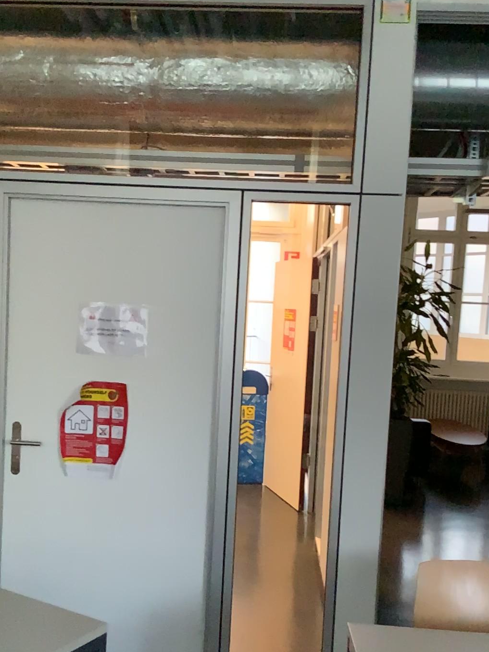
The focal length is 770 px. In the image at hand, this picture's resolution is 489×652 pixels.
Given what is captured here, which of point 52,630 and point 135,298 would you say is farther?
point 135,298

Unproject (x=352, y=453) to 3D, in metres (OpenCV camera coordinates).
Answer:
(0.44, 0.52, 3.13)

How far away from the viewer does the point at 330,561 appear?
3.22 m

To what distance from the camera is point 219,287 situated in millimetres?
3187

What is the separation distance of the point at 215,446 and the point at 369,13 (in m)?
1.82

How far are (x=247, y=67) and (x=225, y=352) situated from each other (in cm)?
126

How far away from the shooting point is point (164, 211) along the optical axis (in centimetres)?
321

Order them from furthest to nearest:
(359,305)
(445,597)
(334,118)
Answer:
(334,118)
(359,305)
(445,597)

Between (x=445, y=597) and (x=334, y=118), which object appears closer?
(x=445, y=597)

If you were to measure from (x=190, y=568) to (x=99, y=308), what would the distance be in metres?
1.18

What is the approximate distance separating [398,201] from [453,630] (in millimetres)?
1641

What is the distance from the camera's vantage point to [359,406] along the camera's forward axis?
3.10 m

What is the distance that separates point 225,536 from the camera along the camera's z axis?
10.5 feet

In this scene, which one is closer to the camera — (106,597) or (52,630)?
(52,630)

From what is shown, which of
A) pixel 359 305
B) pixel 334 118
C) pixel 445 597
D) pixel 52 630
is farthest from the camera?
pixel 334 118

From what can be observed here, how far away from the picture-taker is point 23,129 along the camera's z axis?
11.9ft

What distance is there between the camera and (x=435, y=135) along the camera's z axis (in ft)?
13.0

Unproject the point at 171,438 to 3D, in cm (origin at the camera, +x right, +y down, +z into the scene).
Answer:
(-31, 48, 326)

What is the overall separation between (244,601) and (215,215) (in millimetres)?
2284

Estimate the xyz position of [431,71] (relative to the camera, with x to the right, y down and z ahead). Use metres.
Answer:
(0.81, -1.10, 3.40)

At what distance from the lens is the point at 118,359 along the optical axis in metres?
3.25

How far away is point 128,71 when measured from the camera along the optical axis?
344cm

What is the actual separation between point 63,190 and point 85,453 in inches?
43.9
